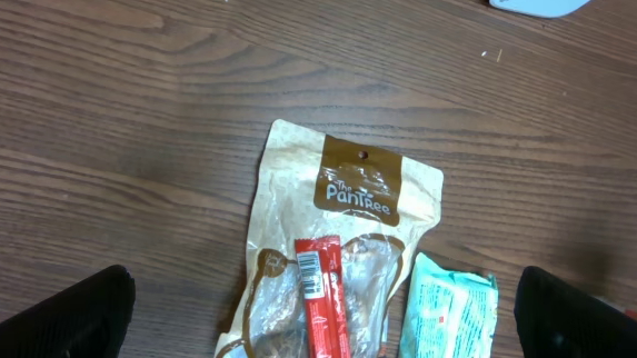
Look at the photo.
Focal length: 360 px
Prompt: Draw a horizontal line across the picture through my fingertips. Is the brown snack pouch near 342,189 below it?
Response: No.

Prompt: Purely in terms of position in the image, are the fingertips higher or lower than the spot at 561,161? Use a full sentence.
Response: The fingertips are lower in the image.

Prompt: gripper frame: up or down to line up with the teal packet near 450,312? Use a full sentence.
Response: In the tool frame, pointing straight at the teal packet near 450,312 requires the gripper to move down.

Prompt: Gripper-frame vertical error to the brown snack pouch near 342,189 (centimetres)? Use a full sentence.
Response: In gripper coordinates, the vertical correction needed to align with the brown snack pouch near 342,189 is 6.8 centimetres down.

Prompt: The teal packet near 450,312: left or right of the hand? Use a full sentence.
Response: In this image, the teal packet near 450,312 sits on the gripper's right.

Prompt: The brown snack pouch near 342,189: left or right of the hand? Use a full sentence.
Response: In this image, the brown snack pouch near 342,189 sits on the gripper's right.

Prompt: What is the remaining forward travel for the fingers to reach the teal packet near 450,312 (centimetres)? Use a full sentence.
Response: For the fingertips to be even with the teal packet near 450,312, the arm must advance 13.4 centimetres.

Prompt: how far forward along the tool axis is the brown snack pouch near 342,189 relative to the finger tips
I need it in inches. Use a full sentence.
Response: The forward distance from the fingertips along the tool axis to the brown snack pouch near 342,189 is 6.5 inches.

